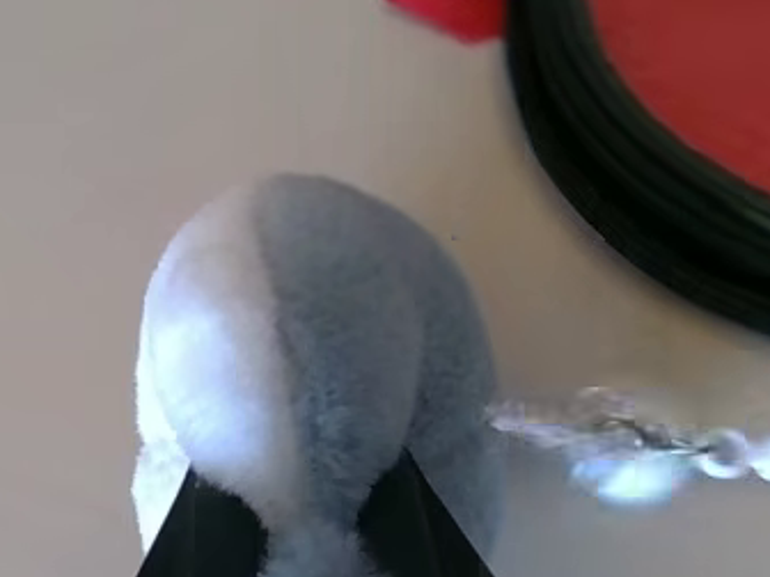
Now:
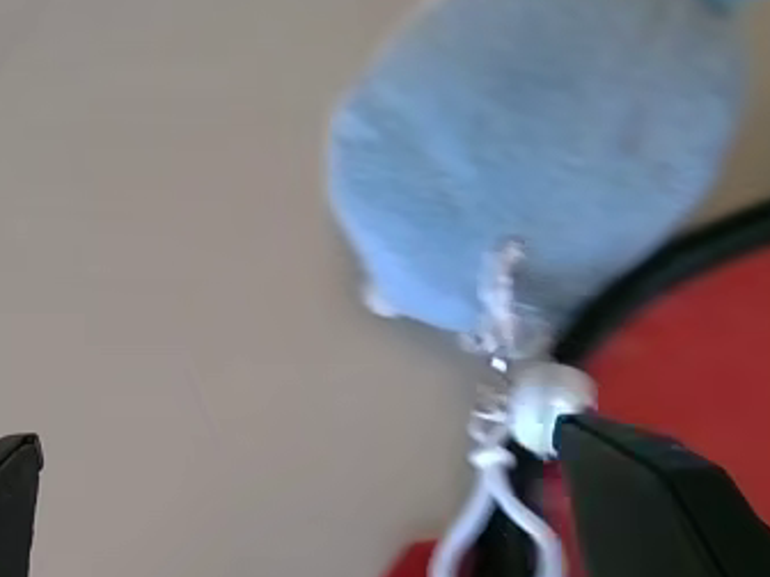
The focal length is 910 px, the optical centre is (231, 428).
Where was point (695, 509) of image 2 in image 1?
on the gripper
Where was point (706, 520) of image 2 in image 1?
on the gripper
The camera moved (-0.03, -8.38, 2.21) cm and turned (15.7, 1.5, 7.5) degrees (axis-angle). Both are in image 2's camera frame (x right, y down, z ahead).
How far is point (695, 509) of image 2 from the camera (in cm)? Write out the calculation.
Match in image 1: it moves with the camera, so can't triangulate
Depth by eye ≈ 8.9 cm
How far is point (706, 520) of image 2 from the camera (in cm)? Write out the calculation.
Match in image 1: it moves with the camera, so can't triangulate
Depth by eye ≈ 8.8 cm
